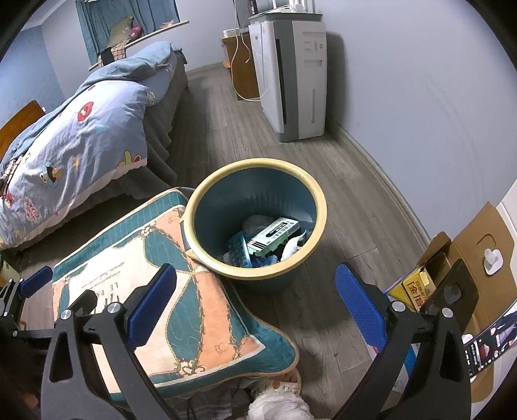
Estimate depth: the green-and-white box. The camera is 47 centimeters from the green-and-white box.
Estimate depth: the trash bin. The camera is 35 centimeters from the trash bin.
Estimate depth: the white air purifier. The camera is 65 centimeters from the white air purifier.
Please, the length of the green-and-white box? 14 centimeters end to end.
